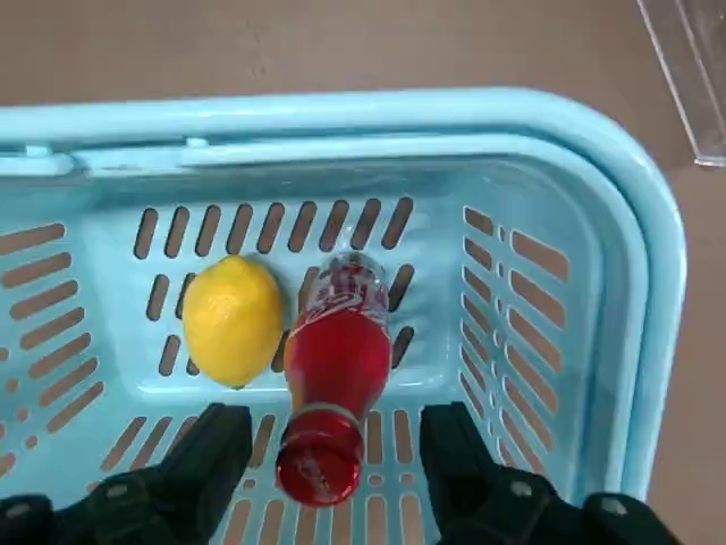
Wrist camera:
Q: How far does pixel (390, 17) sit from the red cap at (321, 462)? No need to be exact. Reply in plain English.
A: Close to 10in.
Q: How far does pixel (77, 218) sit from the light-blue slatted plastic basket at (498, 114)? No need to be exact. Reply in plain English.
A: Close to 11in.
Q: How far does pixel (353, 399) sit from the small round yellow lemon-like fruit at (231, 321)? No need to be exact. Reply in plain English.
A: Close to 5in.
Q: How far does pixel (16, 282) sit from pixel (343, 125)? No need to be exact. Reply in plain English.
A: Close to 9in.
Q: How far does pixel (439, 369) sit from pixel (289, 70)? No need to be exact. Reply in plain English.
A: Close to 9in.
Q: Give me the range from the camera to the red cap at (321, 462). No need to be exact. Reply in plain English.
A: The depth is 5in.
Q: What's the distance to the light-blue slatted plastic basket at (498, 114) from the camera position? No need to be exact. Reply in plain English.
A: Around 4in.
